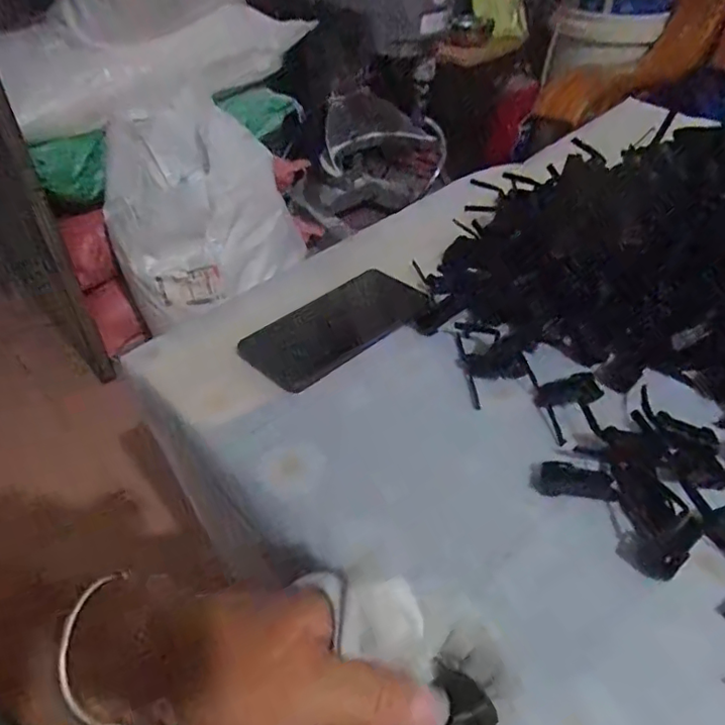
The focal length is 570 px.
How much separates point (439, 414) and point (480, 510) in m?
0.080

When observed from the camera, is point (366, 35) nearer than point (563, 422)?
No

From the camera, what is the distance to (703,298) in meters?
0.434

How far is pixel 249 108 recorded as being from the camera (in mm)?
1181

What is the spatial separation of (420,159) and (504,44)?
1.145ft

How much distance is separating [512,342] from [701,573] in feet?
0.689

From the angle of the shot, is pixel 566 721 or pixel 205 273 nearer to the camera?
pixel 566 721

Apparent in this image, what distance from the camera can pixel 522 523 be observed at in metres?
0.361

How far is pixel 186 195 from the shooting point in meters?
0.990

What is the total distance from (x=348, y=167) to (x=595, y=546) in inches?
54.37

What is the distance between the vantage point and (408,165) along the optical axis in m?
1.630

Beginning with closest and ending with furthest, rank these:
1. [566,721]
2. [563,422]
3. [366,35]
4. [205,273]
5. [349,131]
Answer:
1. [566,721]
2. [563,422]
3. [205,273]
4. [366,35]
5. [349,131]

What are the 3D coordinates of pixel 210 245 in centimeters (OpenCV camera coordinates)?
(-25.9, -19.9, 97.3)

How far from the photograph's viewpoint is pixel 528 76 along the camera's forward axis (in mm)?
1456

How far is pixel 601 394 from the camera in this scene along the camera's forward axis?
16.98 inches

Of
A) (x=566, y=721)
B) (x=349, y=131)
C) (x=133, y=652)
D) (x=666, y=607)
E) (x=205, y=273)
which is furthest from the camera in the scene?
(x=349, y=131)

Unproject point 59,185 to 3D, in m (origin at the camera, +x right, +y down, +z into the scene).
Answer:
(-0.560, -0.327, 1.054)

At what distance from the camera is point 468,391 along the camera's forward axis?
1.451 ft

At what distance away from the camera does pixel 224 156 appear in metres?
1.246

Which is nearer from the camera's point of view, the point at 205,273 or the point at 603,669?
the point at 603,669

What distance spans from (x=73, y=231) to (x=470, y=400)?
3.337 ft

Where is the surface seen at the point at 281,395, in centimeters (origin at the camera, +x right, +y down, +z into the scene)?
(-6.2, 2.5, 43.8)

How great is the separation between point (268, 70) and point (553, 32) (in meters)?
0.711
